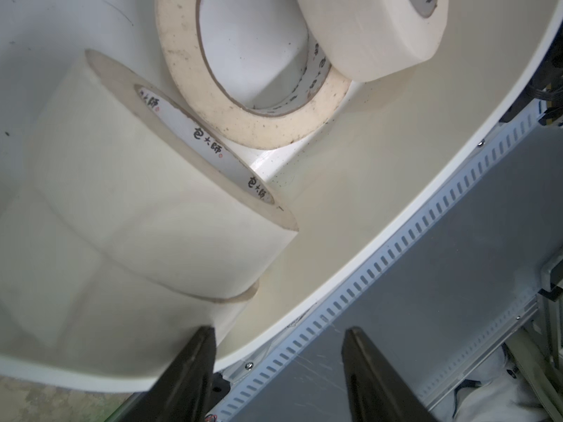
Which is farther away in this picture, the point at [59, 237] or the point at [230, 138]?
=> point at [230, 138]
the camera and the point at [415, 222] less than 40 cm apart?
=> yes
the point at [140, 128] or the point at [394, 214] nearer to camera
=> point at [140, 128]
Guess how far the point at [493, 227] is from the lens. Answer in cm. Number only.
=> 33.7
